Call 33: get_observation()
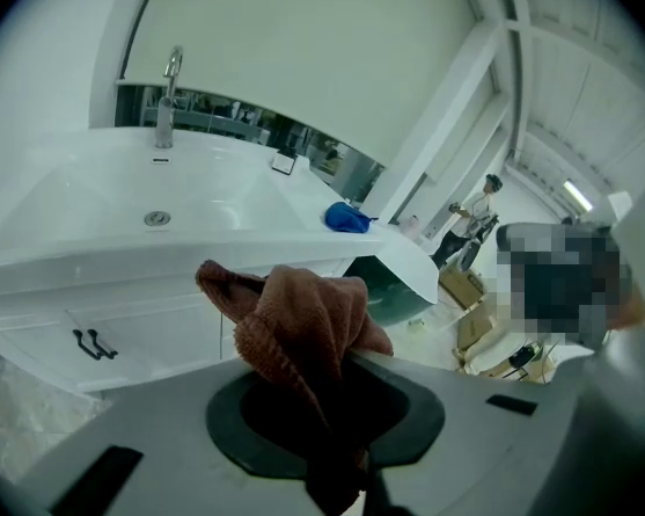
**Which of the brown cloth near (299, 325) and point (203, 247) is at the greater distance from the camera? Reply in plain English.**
My answer is point (203, 247).

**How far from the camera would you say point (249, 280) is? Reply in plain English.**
It's 9.7 centimetres away.

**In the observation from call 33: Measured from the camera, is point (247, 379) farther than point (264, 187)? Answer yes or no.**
No.

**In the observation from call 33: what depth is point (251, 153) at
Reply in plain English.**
I'd say 50.2 centimetres.

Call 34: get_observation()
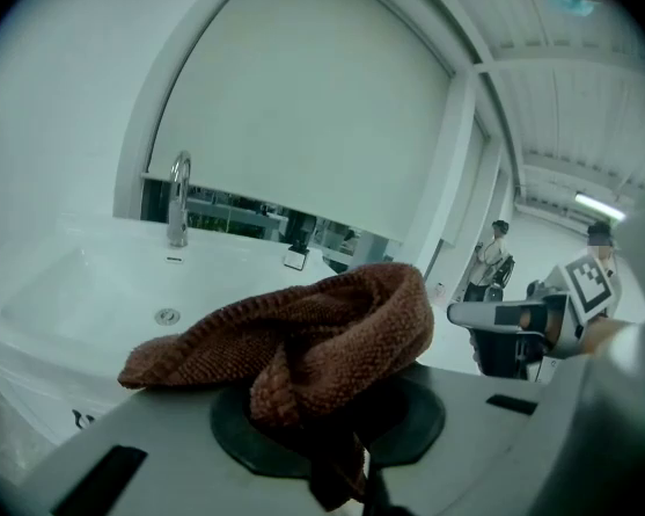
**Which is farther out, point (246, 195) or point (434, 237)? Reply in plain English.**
The more distant is point (434, 237).

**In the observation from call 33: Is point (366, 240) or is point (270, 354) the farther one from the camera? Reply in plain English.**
Point (366, 240).

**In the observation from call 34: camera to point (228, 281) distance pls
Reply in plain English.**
Depth: 40.9 centimetres.

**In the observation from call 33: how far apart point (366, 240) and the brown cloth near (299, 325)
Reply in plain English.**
roughly 27.5 centimetres

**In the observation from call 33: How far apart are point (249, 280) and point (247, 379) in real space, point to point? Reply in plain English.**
It comes to 5.4 centimetres.

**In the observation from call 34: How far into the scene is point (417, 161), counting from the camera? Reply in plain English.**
Its depth is about 99.4 centimetres.

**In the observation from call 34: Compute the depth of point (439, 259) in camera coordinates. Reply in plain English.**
Roughly 183.1 centimetres.

